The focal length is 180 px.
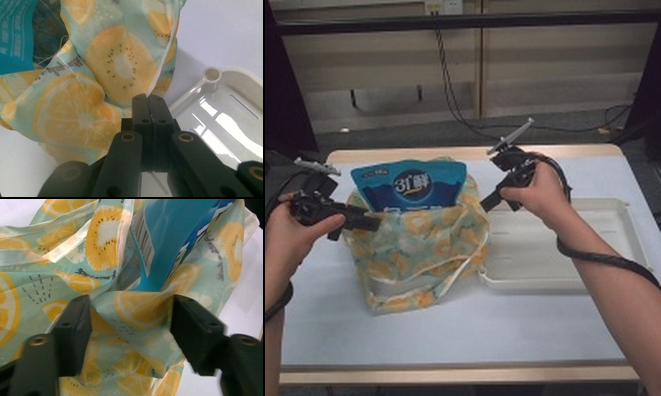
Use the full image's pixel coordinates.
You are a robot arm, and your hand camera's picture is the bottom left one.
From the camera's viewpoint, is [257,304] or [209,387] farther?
[257,304]

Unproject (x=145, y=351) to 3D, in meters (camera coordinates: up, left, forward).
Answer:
(-0.032, -0.008, 0.109)

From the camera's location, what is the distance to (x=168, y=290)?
0.313 ft

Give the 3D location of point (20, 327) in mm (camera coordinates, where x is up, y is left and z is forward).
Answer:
(-18, 66, 100)

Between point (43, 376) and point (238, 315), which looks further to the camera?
point (238, 315)

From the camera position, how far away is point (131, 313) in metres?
0.09

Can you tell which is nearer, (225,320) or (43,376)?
(43,376)

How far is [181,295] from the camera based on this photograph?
9.6 centimetres

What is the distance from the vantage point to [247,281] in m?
0.40

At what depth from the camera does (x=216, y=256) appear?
0.12 metres

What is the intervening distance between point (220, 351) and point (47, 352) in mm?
63

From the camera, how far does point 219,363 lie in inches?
2.83

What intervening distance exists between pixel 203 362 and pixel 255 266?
0.46 meters

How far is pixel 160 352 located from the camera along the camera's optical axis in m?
0.11

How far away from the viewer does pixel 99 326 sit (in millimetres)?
102

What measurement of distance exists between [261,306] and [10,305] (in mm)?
441

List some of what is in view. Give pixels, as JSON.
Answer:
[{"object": "blue packet", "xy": [174, 239]}]
